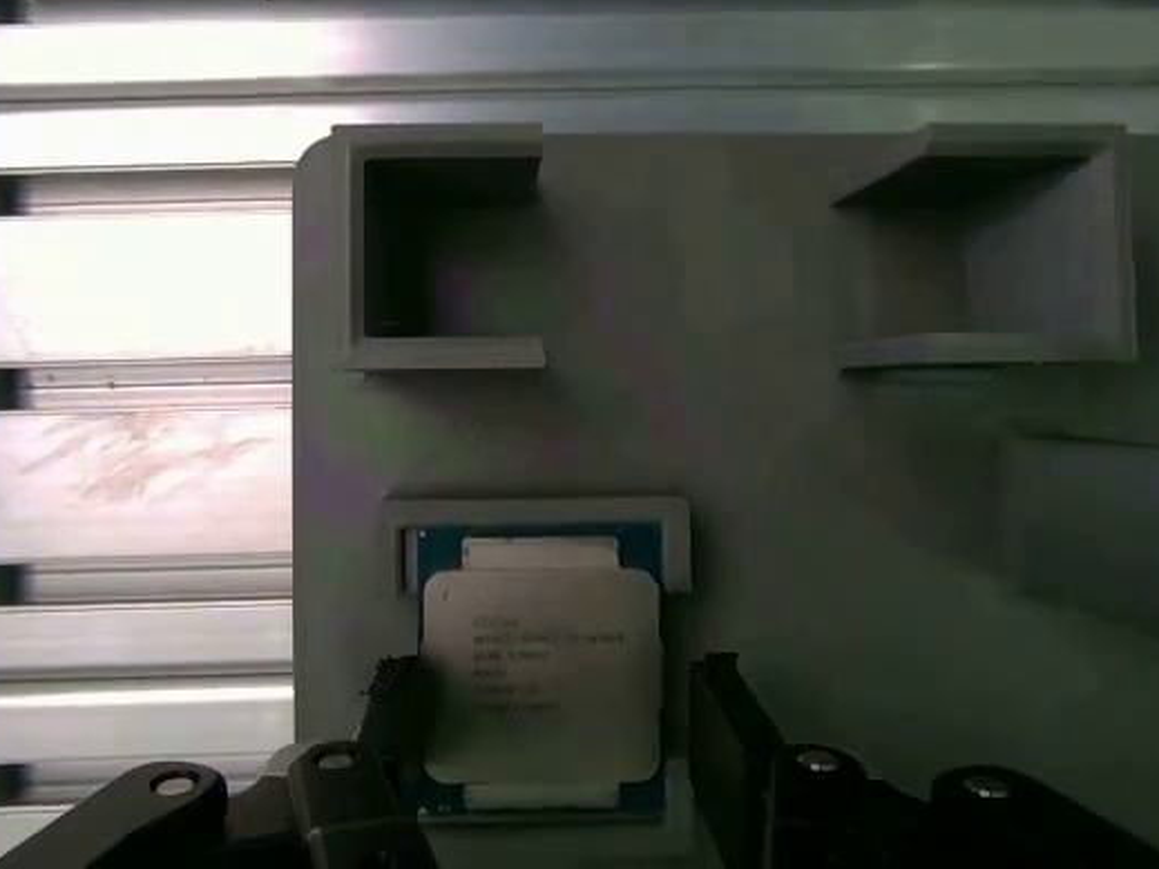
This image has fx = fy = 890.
> Range to the grey fixture block located at (990, 233) in metres?
0.168
> Quick check: the grey fixture block located at (990, 233) wider than 0.02 meters?
yes
